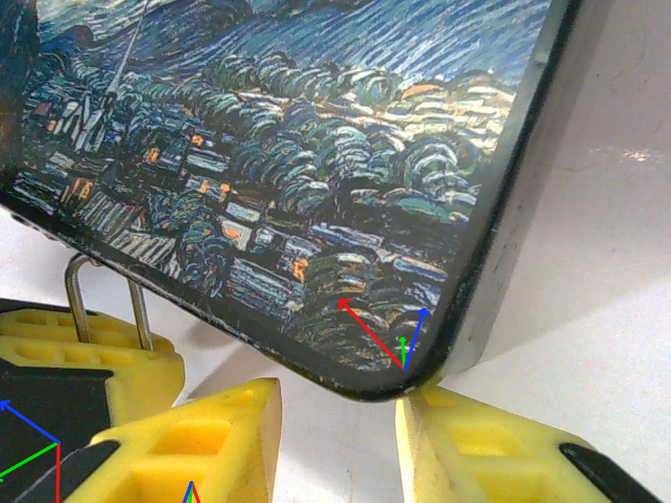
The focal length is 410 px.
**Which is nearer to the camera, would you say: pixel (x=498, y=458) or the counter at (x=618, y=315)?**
Of pixel (x=498, y=458) and the counter at (x=618, y=315), nearest the camera position is pixel (x=498, y=458).

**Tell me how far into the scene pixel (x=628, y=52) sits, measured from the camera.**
The camera sees pixel (x=628, y=52) at a depth of 13.7 centimeters.

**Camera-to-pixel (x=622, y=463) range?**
Measured from the camera, pixel (x=622, y=463) is 11.2 centimeters away.

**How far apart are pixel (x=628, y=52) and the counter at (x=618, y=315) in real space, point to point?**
Going straight from pixel (x=628, y=52) to the counter at (x=618, y=315) covers 8.9 centimeters.

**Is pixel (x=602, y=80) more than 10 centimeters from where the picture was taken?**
Yes

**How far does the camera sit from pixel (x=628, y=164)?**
Looking through the camera, pixel (x=628, y=164) is about 12.9 centimeters away.

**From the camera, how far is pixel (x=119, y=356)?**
Pixel (x=119, y=356) sits 14.7 centimeters from the camera.

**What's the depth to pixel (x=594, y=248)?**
Relative to the camera, pixel (x=594, y=248) sits at a depth of 12.8 centimeters.

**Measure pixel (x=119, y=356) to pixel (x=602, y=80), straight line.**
distance from pixel (x=119, y=356) to pixel (x=602, y=80) is roughly 19.5 centimeters

